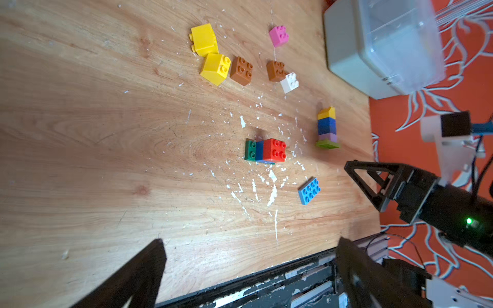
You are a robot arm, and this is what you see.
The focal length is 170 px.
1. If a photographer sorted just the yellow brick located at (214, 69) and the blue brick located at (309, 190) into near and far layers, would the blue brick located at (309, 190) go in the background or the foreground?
the background
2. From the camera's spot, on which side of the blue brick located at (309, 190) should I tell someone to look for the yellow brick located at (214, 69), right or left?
left
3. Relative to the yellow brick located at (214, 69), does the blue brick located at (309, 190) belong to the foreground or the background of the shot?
the background
